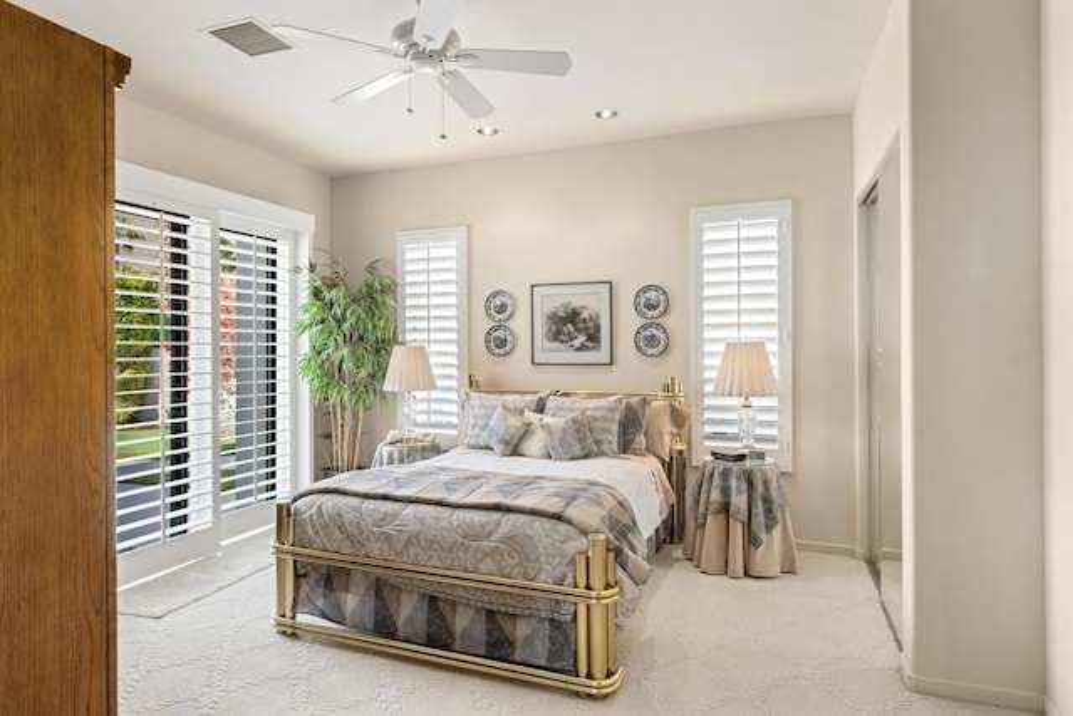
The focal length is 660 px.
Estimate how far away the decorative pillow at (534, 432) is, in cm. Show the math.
Endpoints: (533, 412), (533, 458)
Actual span ≈ 30.4 cm
Span in pixels = 458 − 412 = 46 px
Depth = focal length × actual span / span in pixels = 660 × 30.4 / 46 = 436.2 cm
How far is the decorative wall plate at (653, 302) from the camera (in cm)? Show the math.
Endpoints: (632, 302), (669, 302)
Actual span ≈ 27.2 cm
Span in pixels = 669 − 632 = 37 px
Depth = focal length × actual span / span in pixels = 660 × 27.2 / 37 = 485.2 cm
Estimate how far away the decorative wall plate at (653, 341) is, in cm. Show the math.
Endpoints: (651, 321), (651, 358)
Actual span ≈ 27.1 cm
Span in pixels = 358 − 321 = 37 px
Depth = focal length × actual span / span in pixels = 660 × 27.1 / 37 = 483.4 cm
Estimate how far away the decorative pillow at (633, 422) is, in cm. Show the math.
Endpoints: (636, 397), (631, 454)
Actual span ≈ 38.8 cm
Span in pixels = √((636 − 631)² + (454 − 397)²) = 57 px
Depth = focal length × actual span / span in pixels = 660 × 38.8 / 57 = 449.3 cm
